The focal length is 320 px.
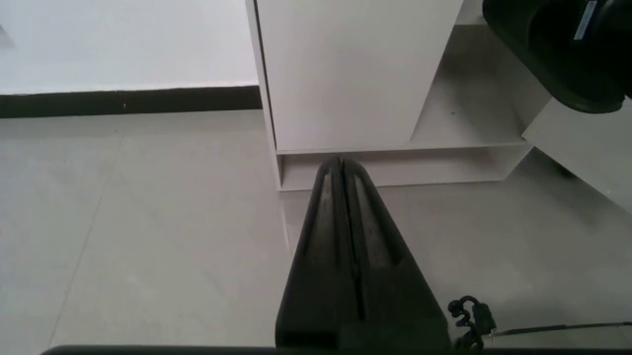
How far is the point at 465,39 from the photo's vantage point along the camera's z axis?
0.573m

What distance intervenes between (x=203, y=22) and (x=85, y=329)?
504 mm

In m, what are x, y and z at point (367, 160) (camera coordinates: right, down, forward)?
(0.105, -0.041, 0.610)

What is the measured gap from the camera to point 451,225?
555 mm

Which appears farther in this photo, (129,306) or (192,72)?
(192,72)

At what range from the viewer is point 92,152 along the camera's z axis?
2.006ft

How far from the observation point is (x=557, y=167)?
2.061ft

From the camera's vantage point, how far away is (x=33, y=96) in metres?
0.610

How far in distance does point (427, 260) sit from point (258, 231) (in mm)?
281

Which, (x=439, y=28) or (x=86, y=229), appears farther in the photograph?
(x=86, y=229)

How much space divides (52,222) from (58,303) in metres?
0.144

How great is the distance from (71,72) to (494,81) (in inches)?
29.80

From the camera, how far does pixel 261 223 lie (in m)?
0.547

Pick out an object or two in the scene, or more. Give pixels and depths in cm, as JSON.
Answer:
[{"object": "pale grey tiled floor", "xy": [149, 217], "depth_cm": 54.5}]

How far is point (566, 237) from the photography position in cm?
54.8

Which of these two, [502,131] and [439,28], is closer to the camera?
[439,28]

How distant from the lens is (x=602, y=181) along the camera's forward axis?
17.07 inches

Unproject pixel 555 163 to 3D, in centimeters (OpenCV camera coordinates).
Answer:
(48.7, -3.7, 63.2)
